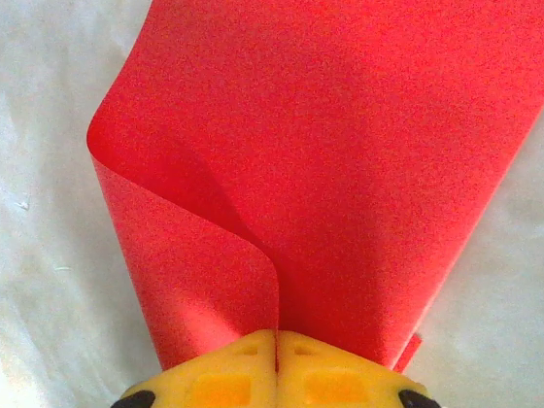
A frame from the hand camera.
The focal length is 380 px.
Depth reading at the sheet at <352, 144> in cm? ~8.0 cm
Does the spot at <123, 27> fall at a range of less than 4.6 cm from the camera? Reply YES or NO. NO
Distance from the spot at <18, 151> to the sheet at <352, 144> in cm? ~13.5 cm
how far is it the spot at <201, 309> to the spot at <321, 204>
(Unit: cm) ~4.5 cm
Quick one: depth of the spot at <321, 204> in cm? ~8.4 cm
